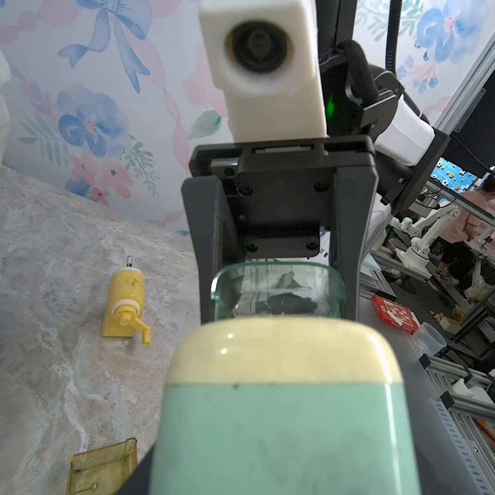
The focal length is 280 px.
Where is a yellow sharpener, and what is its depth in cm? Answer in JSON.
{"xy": [123, 322], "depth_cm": 37.9}
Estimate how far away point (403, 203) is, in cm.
44.7
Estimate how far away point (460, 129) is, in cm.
73.9
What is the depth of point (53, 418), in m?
0.31
